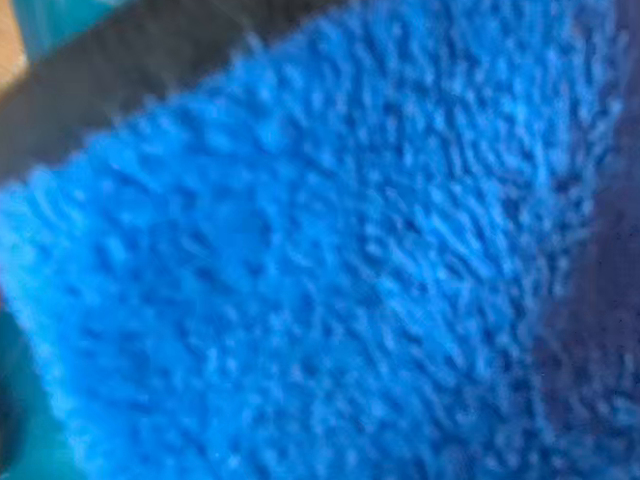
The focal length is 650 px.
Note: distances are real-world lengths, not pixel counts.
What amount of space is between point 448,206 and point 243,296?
0.062 ft

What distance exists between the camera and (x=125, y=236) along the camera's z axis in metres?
0.060

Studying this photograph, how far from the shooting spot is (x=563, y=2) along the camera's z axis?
0.053 metres

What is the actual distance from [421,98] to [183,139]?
0.76 inches

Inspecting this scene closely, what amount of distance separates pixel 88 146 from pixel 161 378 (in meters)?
0.019

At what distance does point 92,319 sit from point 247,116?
0.022 metres

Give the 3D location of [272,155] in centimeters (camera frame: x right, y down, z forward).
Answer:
(-0.3, -0.6, 5.7)

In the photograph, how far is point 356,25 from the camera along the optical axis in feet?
0.176

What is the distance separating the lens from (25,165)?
0.199 feet

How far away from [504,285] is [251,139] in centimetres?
2.4

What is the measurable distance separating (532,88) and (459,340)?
2.1 cm

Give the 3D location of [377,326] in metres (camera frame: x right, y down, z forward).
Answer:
(0.005, 0.007, 0.056)

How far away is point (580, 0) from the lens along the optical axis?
0.053 m

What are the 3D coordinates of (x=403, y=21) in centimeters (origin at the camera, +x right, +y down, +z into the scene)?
(0.7, -1.6, 5.3)

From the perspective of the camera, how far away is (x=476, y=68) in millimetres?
54

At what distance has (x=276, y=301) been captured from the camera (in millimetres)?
58

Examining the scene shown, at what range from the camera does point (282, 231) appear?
58mm

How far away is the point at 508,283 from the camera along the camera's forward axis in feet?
0.178
